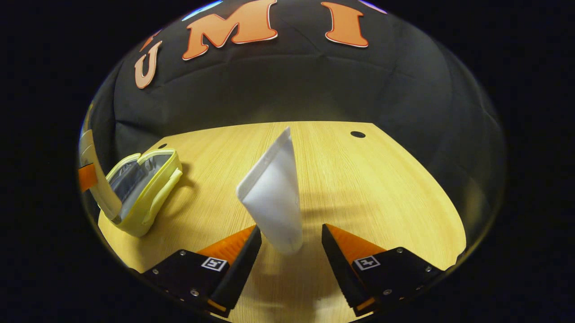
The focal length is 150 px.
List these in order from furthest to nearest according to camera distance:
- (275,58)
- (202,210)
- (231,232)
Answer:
(275,58) > (202,210) > (231,232)

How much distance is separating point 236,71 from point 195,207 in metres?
0.49

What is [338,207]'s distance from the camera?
8.89 inches

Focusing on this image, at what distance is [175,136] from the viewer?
0.57 metres

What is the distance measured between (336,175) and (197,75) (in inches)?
24.16

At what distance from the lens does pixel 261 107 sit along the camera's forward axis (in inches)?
20.01

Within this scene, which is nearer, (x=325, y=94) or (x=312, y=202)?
(x=312, y=202)

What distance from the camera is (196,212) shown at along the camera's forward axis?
223mm

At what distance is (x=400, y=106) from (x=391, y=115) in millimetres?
66

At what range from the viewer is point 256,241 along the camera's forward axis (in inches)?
4.92

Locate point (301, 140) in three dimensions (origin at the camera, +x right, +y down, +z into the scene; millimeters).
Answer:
(39, -83, 422)

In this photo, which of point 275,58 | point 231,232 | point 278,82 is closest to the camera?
point 231,232

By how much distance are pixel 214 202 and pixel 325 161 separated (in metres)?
0.26

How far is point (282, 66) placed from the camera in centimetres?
37.8

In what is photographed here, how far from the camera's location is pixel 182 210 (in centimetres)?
22.5

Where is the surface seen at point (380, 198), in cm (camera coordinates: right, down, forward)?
(17.8, 7.3, 22.9)

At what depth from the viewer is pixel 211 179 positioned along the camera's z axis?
0.30m

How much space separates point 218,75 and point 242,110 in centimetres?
19.6

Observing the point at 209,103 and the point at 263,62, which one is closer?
the point at 263,62

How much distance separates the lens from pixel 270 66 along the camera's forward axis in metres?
0.38

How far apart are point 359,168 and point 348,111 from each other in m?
0.34

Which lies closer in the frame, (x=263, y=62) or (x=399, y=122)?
(x=263, y=62)

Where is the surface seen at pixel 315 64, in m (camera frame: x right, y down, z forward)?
(0.093, -0.388, 0.371)
